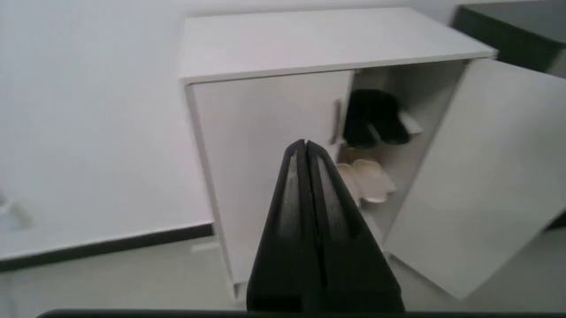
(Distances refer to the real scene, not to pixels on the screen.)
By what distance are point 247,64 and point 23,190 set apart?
2.479 feet

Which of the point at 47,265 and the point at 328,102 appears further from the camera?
the point at 47,265

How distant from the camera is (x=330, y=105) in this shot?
17.95 inches

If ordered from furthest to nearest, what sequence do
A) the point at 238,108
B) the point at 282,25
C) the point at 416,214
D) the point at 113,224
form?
the point at 113,224
the point at 416,214
the point at 282,25
the point at 238,108

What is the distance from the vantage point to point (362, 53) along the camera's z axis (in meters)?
0.434

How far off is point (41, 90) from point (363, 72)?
2.403 ft

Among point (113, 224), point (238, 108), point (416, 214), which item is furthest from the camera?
point (113, 224)

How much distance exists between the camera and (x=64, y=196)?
803 mm

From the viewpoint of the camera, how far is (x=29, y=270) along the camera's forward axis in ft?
3.128

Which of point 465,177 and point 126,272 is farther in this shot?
point 126,272

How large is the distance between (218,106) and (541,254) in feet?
4.301

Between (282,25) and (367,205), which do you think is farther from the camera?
(367,205)

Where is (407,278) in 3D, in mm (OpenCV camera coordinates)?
(424, 389, 982)

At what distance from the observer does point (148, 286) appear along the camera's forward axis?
0.930 m

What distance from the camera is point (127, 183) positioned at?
821 millimetres

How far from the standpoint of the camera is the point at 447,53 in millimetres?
444

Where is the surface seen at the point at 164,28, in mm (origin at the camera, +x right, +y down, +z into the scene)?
(-233, -268, 577)

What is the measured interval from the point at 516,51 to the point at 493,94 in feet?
0.573

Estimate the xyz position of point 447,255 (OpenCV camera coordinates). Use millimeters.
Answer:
(414, 231, 728)

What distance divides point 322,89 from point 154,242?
85.2 centimetres

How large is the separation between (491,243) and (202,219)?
2.675ft

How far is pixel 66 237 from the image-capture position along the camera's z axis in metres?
0.910

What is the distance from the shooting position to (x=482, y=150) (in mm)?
547
